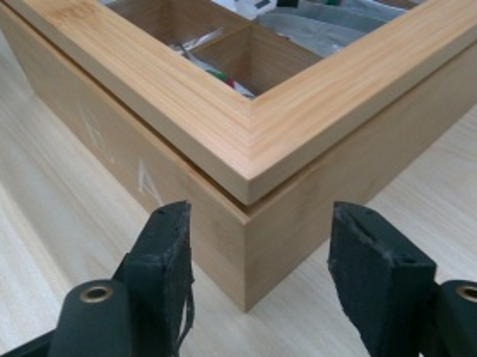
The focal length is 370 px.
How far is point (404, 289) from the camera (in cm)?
6.7
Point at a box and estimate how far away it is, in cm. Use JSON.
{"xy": [265, 158], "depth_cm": 10.1}
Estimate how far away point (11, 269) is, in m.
0.19
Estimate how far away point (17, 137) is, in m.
0.25
